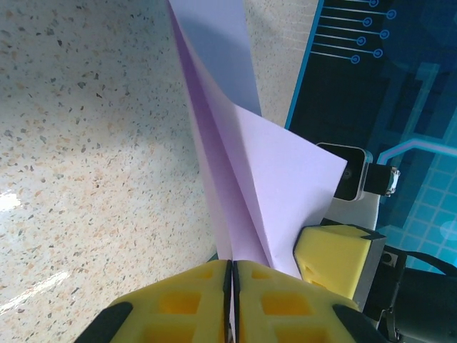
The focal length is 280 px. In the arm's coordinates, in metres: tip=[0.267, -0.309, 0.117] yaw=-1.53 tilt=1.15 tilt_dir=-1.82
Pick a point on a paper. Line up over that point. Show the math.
Paper: pixel (267, 214)
Going straight down, the gripper lands at: (26, 179)
Offset right in the image ≈ 0.039 m
Offset up in the image ≈ -0.013 m
Image right, in the arm's axes = (cos(yaw), sin(yaw)) = (cos(-1.53), sin(-1.53)) = (0.041, -0.999)
Image up, in the arm's axes = (-sin(yaw), cos(yaw)) = (0.999, 0.041)
Move = offset right × image right + offset up × image up = 0.039 × (0.041, -0.999) + (-0.013) × (0.999, 0.041) = (-0.011, -0.039) m
New position = tip + move = (0.267, -0.309) + (-0.011, -0.039) = (0.256, -0.348) m
Distance to move = √((-0.011)² + (-0.039)²) = 0.041 m
Lined up before moving (within 0.02 m)? 0.041 ≥ 0.02, so no
